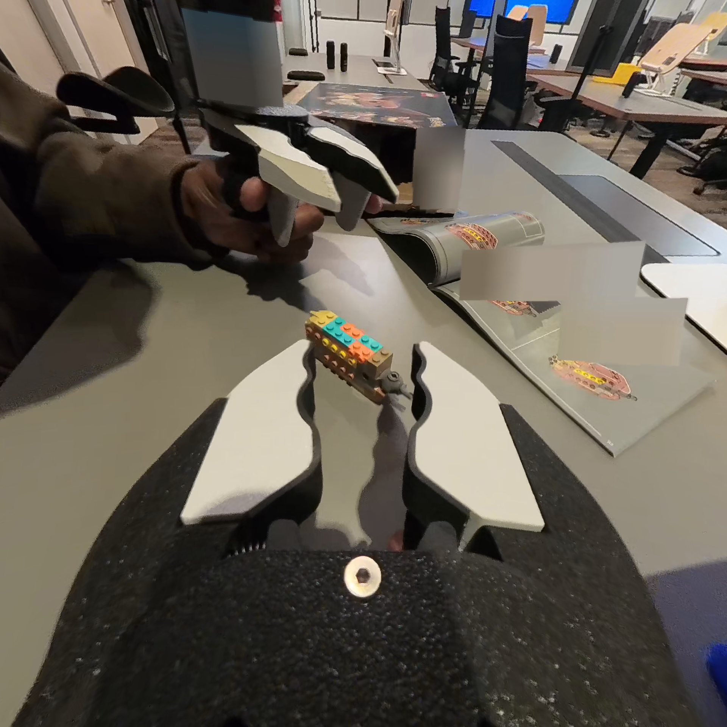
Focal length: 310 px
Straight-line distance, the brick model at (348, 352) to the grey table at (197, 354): 124 millimetres.
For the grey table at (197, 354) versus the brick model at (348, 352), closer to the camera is the brick model.
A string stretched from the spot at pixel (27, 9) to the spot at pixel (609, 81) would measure 3899 millimetres.
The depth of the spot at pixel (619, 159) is 3193 millimetres.
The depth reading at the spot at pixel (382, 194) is 201 millimetres.
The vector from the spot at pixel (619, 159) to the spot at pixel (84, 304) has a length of 4633 millimetres.
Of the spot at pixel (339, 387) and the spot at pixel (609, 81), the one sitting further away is the spot at pixel (609, 81).
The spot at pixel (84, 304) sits 261 millimetres from the camera.
